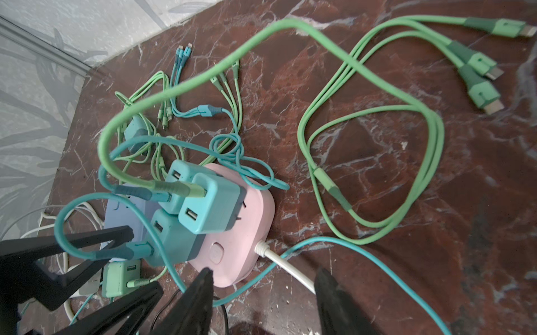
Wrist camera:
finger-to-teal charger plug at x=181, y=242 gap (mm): 97
